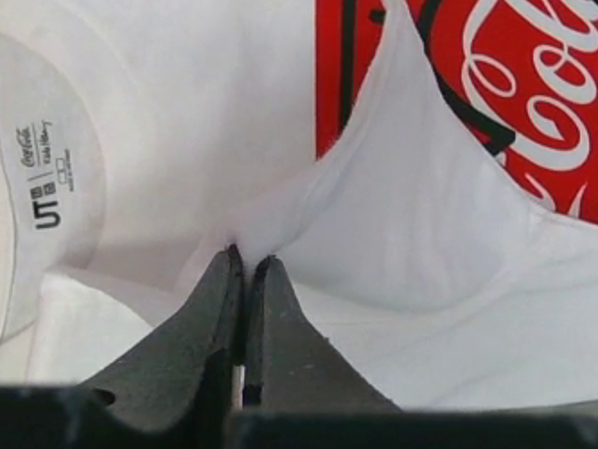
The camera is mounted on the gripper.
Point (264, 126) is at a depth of 12.2 inches.
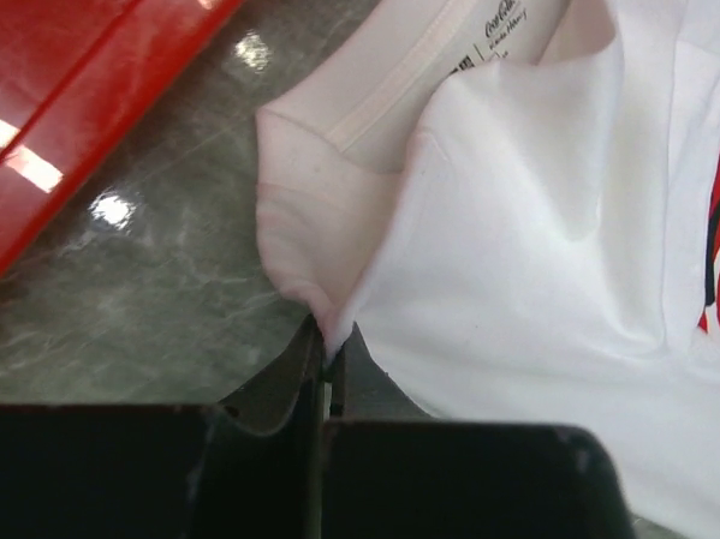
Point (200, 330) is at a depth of 7.4 inches.
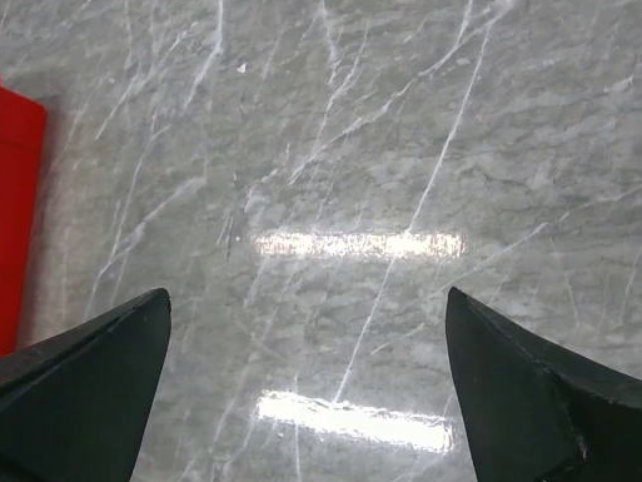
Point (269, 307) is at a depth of 16.0 inches.
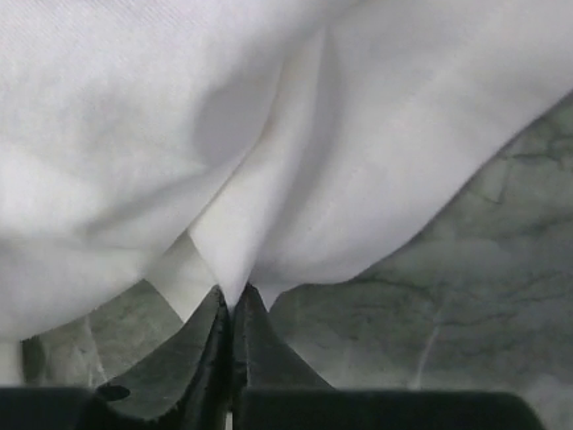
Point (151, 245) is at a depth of 5.2 inches.
